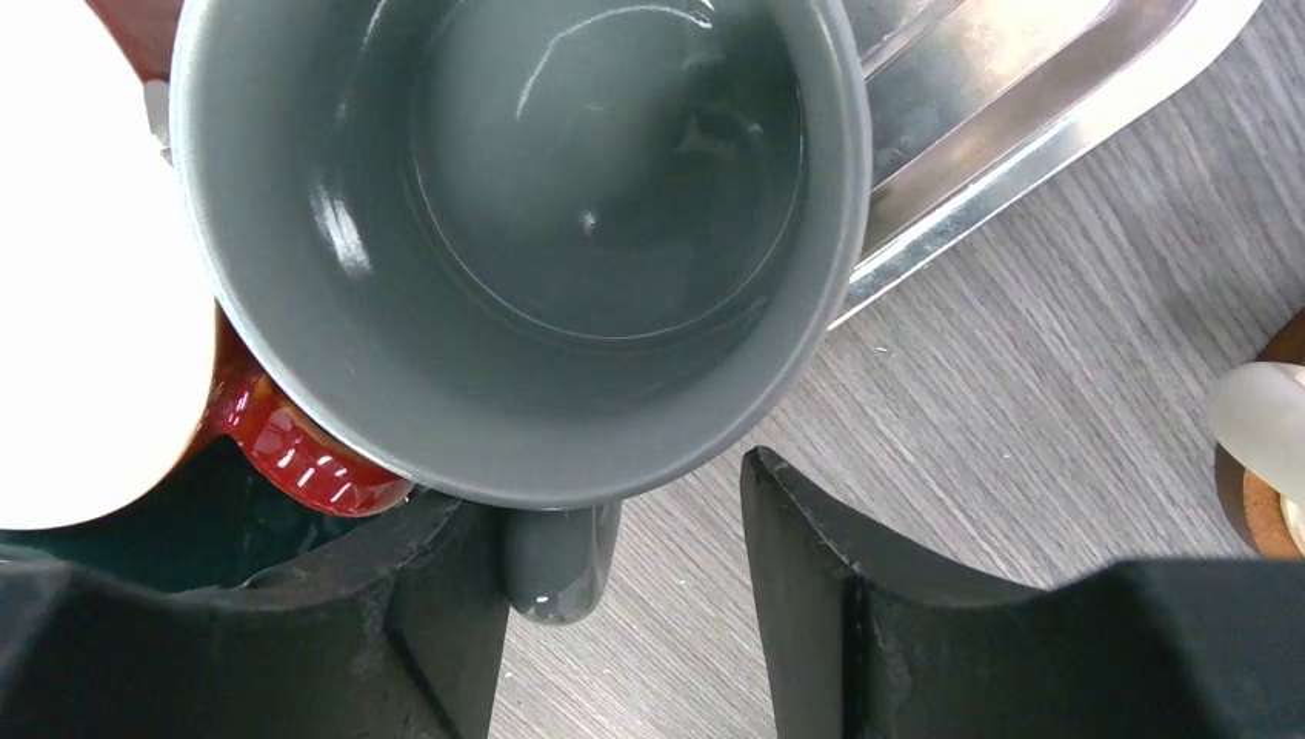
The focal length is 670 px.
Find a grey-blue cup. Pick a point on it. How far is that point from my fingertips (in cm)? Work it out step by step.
Where the fingertips would meet: pixel (631, 458), depth ≈ 14.9 cm
Grey-blue cup: pixel (528, 193), depth ≈ 14.4 cm
Ahead = object depth - fingertip depth = 14.4 - 14.9 = -0.5 cm
Right of the fingertips ≈ -2.2 cm
Down from the fingertips ≈ -5.8 cm
Distance = √(ahead² + right² + down²) = √((-0.5)² + (-2.2)² + (-5.8)²) = 6.2 cm
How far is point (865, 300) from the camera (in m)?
0.167
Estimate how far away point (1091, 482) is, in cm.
18.4
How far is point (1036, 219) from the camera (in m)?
0.158
